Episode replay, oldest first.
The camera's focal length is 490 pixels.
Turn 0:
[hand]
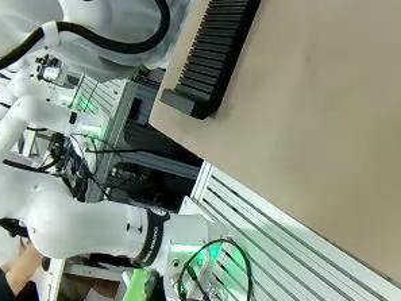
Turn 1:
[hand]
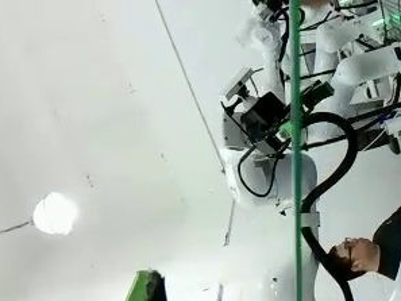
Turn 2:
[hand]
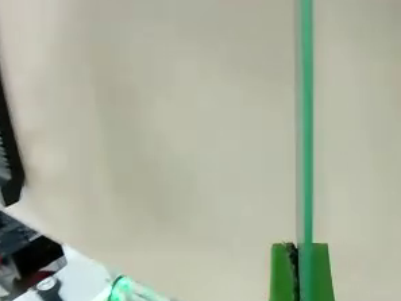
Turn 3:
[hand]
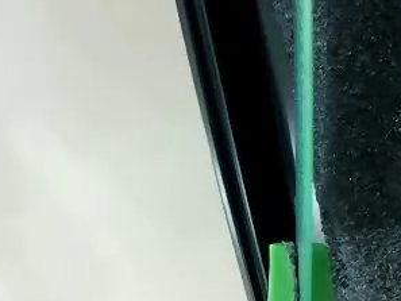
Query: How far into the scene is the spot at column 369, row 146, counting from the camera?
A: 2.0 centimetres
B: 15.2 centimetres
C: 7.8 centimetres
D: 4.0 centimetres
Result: B
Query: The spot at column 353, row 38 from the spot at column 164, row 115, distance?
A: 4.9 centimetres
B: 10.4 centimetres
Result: B
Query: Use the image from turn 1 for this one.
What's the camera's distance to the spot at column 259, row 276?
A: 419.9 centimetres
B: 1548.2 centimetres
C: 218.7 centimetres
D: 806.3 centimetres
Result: A
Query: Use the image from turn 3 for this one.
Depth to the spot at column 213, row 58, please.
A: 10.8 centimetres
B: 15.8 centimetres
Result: B
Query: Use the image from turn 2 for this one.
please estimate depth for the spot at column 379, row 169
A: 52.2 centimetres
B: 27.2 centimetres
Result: B
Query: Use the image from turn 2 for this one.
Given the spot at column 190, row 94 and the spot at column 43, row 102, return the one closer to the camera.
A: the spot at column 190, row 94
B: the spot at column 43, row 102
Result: A
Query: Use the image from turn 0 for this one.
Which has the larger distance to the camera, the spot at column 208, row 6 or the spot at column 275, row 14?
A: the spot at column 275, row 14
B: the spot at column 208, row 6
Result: B
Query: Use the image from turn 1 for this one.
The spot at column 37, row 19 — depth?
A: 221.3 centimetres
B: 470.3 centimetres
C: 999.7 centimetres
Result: B
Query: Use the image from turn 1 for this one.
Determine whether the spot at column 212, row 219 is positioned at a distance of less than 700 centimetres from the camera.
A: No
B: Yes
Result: B
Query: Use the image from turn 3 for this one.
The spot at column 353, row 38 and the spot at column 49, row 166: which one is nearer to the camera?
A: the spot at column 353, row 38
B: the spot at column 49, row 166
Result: A
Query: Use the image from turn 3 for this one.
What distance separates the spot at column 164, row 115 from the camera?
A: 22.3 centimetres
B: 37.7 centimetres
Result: A
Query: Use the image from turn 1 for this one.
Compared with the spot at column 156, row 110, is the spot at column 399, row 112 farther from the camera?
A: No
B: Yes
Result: A
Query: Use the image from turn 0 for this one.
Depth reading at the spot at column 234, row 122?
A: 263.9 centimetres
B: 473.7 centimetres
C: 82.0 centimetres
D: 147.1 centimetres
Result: C
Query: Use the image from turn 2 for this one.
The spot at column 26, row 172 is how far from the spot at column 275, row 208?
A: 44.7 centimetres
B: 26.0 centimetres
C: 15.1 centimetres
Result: A
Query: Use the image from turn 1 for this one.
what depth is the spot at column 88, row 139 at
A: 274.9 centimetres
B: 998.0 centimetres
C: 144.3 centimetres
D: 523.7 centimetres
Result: D
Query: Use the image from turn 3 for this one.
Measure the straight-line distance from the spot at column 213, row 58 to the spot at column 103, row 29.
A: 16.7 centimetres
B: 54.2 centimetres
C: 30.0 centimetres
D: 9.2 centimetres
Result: D
